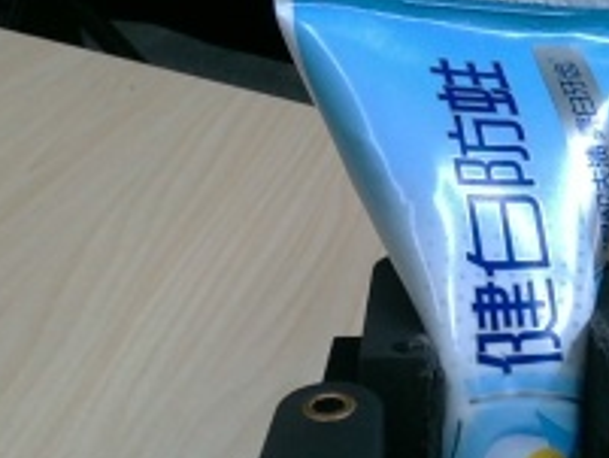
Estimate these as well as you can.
the spot at (x=274, y=235) further from lens than the tube at (x=504, y=241)
(1) No
(2) Yes
Answer: (2)
The spot at (x=16, y=298) is less than 60 cm from camera, true?
(1) No
(2) Yes
Answer: (2)
Assess if the spot at (x=143, y=98) is at a larger distance from the camera than the spot at (x=268, y=295).
(1) No
(2) Yes
Answer: (2)
Quick one: depth of the spot at (x=543, y=204)?
(1) 8.4 cm
(2) 16.3 cm
Answer: (1)
How far off is the spot at (x=119, y=395) from whoever took this picture?
(1) 19.2 cm
(2) 43.6 cm
(3) 28.9 cm
(4) 12.7 cm
Answer: (3)
Compute the depth of the spot at (x=107, y=204) in camera coordinates.
(1) 8.9 cm
(2) 18.5 cm
(3) 38.2 cm
Answer: (3)
how far away is the tube at (x=504, y=241) from the spot at (x=543, y=204)
Answer: 0.7 cm
